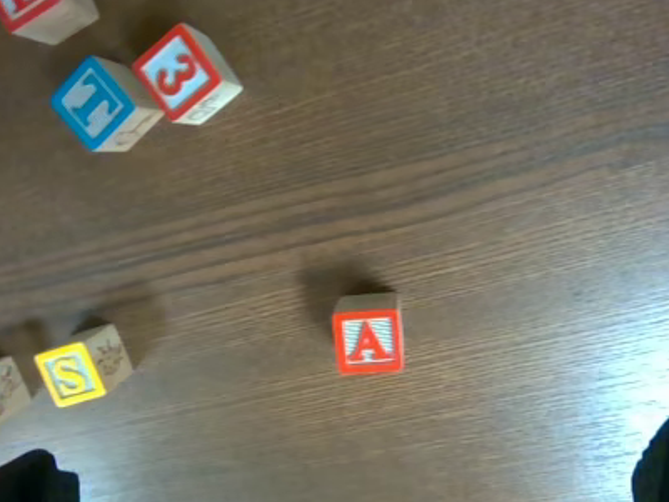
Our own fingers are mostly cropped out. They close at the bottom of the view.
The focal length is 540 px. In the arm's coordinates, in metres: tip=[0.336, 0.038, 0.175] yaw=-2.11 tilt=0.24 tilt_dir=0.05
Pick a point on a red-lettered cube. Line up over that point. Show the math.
Red-lettered cube: pixel (189, 79)
Going straight down, the gripper lands at: (378, 272)
Offset right in the image: about -0.083 m
Offset up in the image: about 0.089 m
Image right, in the arm's axes = (cos(yaw), sin(yaw)) = (cos(-2.11), sin(-2.11)) = (-0.513, -0.858)
Image up, in the arm's axes = (-sin(yaw), cos(yaw)) = (0.858, -0.513)
Move = offset right * image right + offset up * image up = -0.083 * (-0.513, -0.858) + 0.089 * (0.858, -0.513) = (0.119, 0.026) m
Target = tip + move = (0.336, 0.038) + (0.119, 0.026) = (0.455, 0.064) m
Length of the move = sqrt(0.119^2 + 0.026^2) = 0.122 m
Lined up to begin with (within 0.02 m)? 0.122 >= 0.02, so no
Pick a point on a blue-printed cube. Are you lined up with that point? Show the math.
Blue-printed cube: pixel (104, 104)
Going straight down, the gripper lands at: (378, 272)
Offset right in the image: about -0.123 m
Offset up in the image: about 0.079 m
Image right, in the arm's axes = (cos(yaw), sin(yaw)) = (cos(-2.11), sin(-2.11)) = (-0.513, -0.858)
Image up, in the arm's axes = (-sin(yaw), cos(yaw)) = (0.858, -0.513)
Move = offset right * image right + offset up * image up = -0.123 * (-0.513, -0.858) + 0.079 * (0.858, -0.513) = (0.131, 0.065) m
Target = tip + move = (0.336, 0.038) + (0.131, 0.065) = (0.467, 0.103) m
Length of the move = sqrt(0.131^2 + 0.065^2) = 0.146 m
Lined up (within 0.02 m)? 0.146 >= 0.02, so no
